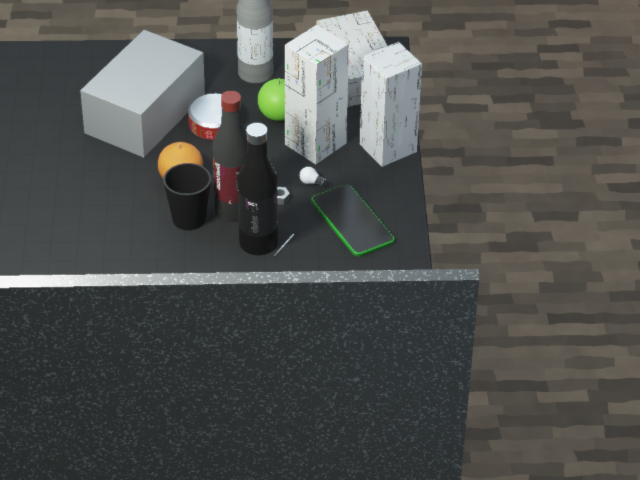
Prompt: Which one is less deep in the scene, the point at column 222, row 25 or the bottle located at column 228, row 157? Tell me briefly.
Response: The bottle located at column 228, row 157, I think.

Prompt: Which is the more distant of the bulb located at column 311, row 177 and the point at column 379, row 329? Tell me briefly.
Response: The bulb located at column 311, row 177 sits farther back.

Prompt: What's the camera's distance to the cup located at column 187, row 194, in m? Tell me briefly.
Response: Depth: 3.09 m.

